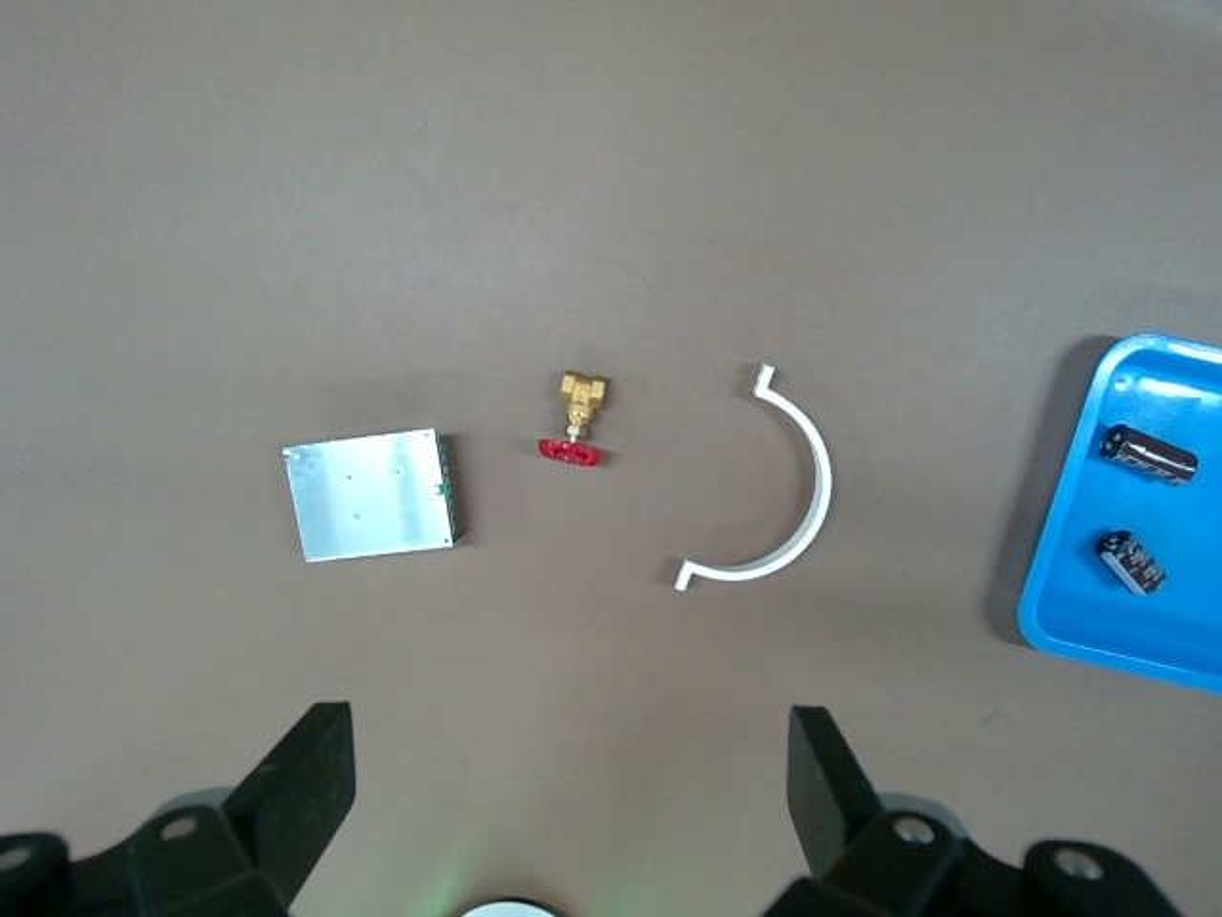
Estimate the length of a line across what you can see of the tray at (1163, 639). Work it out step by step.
Actual size ≈ 26.3 cm
Edge pixels: (1118, 342), (1118, 669)
Size in the image = 669 - 342 = 327 px
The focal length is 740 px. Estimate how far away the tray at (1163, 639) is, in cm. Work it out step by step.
Depth = focal length × actual size / size in the image = 740 × 26.3 / 327 = 59.5 cm
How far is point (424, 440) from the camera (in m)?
0.599
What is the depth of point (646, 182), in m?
0.593
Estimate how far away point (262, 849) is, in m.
0.115
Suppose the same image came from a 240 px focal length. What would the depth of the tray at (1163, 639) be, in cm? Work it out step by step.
Depth = focal length × actual size / size in the image = 240 × 26.3 / 327 = 19.3 cm
